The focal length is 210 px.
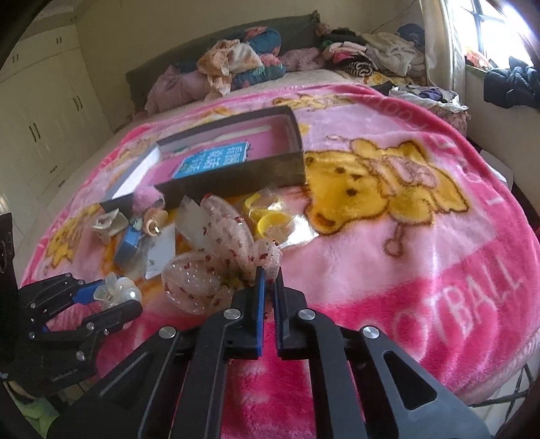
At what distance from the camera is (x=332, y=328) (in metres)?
0.07

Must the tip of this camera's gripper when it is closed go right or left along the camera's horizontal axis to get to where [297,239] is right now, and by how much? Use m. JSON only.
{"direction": "right", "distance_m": 0.022}

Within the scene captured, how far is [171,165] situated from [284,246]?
301 mm

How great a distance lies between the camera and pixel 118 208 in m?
0.23

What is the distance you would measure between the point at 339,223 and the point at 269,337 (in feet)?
0.37

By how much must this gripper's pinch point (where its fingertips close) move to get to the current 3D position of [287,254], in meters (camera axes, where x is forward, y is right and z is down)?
(0.037, 0.015, -0.010)

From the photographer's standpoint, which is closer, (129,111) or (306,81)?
(306,81)

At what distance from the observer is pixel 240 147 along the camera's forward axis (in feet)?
1.07

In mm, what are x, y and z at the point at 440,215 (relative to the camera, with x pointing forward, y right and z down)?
(157, 175, -6)

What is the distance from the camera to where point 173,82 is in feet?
3.74

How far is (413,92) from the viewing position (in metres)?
0.88

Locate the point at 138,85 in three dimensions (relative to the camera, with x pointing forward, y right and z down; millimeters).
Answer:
(1618, -1459, -1537)

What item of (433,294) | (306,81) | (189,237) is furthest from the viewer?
(306,81)

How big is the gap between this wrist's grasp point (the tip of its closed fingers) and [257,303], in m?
0.04

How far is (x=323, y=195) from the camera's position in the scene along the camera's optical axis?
206 millimetres

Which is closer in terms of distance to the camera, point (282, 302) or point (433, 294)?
point (282, 302)

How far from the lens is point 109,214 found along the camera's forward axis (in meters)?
0.23

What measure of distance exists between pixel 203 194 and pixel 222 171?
1.64 inches

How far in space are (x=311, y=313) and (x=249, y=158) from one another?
25.4 cm

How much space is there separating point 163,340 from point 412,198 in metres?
0.23

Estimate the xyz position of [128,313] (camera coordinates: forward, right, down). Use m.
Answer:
(0.123, -0.109, 0.071)

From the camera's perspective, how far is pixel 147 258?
194 millimetres

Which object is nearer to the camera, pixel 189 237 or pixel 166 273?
pixel 166 273

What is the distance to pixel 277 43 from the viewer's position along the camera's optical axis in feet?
3.40

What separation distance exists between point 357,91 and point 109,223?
0.69 metres

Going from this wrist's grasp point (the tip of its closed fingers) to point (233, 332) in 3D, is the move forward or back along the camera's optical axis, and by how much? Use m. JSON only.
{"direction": "back", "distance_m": 0.057}

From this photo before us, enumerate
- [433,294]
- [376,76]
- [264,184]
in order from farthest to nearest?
1. [376,76]
2. [264,184]
3. [433,294]
